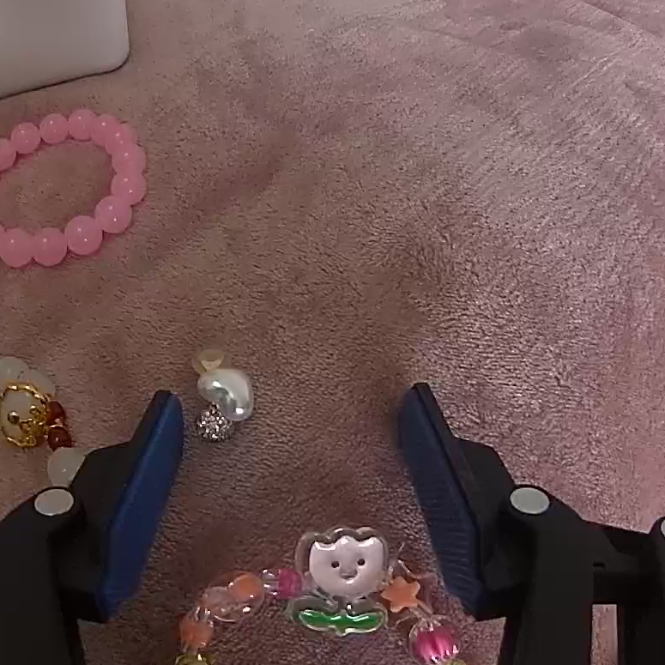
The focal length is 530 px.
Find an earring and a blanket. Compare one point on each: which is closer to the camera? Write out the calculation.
Earring: pixel (224, 388), depth ≈ 11.7 cm
Blanket: pixel (453, 136), depth ≈ 17.8 cm
Compare the depths: 11.7 < 17.8
Closer to the camera: earring
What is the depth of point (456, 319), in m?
0.134
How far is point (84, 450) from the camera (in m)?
0.114
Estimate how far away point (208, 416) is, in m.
0.119
